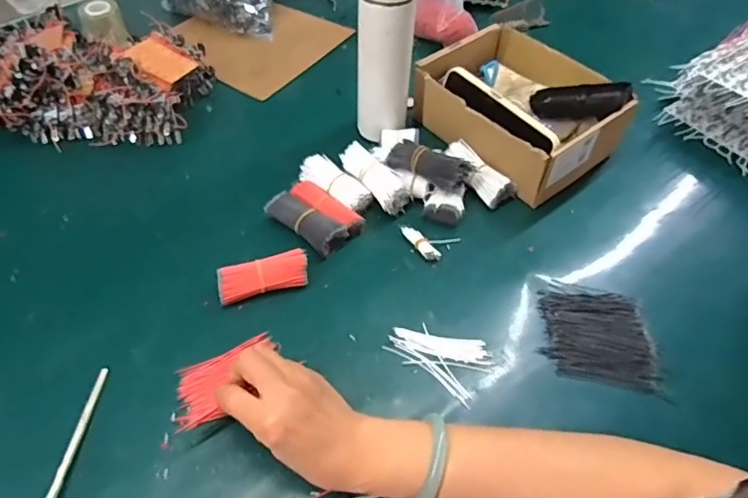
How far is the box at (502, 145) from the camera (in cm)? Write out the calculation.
Edge pixels: (444, 48), (599, 165)
True size ~ 24.8 cm
Size in pixels = sqrt((599 - 444)**2 + (165 - 48)**2) = 194 px
Focal length ~ 530 px
Depth = focal length * true size / size in pixels = 530 * 24.8 / 194 = 67.8 cm
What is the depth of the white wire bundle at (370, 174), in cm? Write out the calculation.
Edge pixels: (346, 147), (404, 207)
True size ~ 9.9 cm
Size in pixels = sqrt((404 - 346)**2 + (207 - 147)**2) = 83 px
Depth = focal length * true size / size in pixels = 530 * 9.9 / 83 = 63.2 cm
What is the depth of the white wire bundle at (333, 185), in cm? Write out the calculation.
Edge pixels: (301, 163), (372, 202)
True size ~ 9.6 cm
Size in pixels = sqrt((372 - 301)**2 + (202 - 163)**2) = 81 px
Depth = focal length * true size / size in pixels = 530 * 9.6 / 81 = 62.8 cm
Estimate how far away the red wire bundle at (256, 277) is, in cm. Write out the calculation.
Edge pixels: (217, 288), (307, 265)
True size ~ 9.5 cm
Size in pixels = sqrt((307 - 217)**2 + (288 - 265)**2) = 93 px
Depth = focal length * true size / size in pixels = 530 * 9.5 / 93 = 54.1 cm
